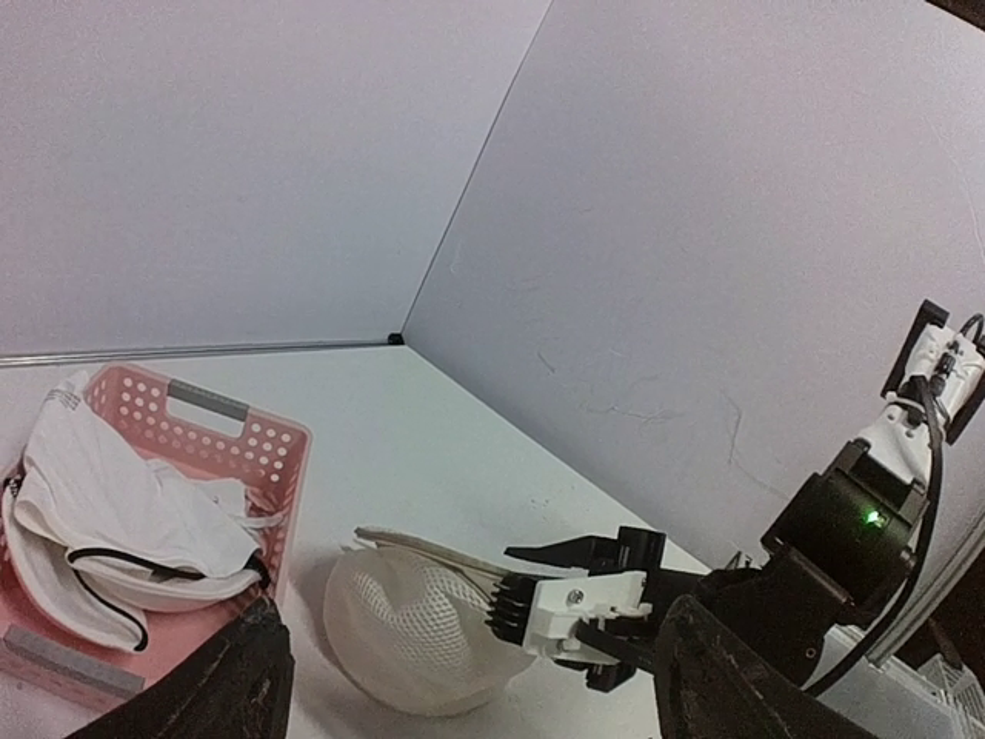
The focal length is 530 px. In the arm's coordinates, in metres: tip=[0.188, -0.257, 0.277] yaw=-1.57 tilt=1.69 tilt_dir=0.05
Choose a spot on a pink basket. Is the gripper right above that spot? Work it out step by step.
Pink basket: at (100, 678)
Going straight down, the gripper lands: below the image
Error right in the image: about -0.117 m
Error up in the image: about 0.048 m
Image right, in the arm's axes = (cos(yaw), sin(yaw)) = (cos(-1.57), sin(-1.57)) = (0.001, -1.000)
Image up, in the arm's axes = (-sin(yaw), cos(yaw)) = (1.000, 0.001)
Move = error right * image right + error up * image up = -0.117 * (0.001, -1.000) + 0.048 * (1.000, 0.001) = (0.048, 0.117) m
Goal = tip + move = (0.188, -0.257) + (0.048, 0.117) = (0.236, -0.140) m
Distance to move = sqrt(0.048^2 + 0.117^2) = 0.126 m
Lined up (within 0.02 m)? 0.126 >= 0.02, so no
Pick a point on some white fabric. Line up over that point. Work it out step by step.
White fabric: at (411, 639)
Going straight down, the gripper lands: below the image
Error right in the image: about 0.040 m
Error up in the image: about 0.171 m
Image right, in the arm's axes = (cos(yaw), sin(yaw)) = (cos(-1.57), sin(-1.57)) = (0.001, -1.000)
Image up, in the arm's axes = (-sin(yaw), cos(yaw)) = (1.000, 0.001)
Move = error right * image right + error up * image up = 0.040 * (0.001, -1.000) + 0.171 * (1.000, 0.001) = (0.171, -0.040) m
Goal = tip + move = (0.188, -0.257) + (0.171, -0.040) = (0.359, -0.297) m
Distance to move = sqrt(0.171^2 + (-0.040)^2) = 0.176 m
Lined up to begin with (within 0.02 m)? 0.176 >= 0.02, so no
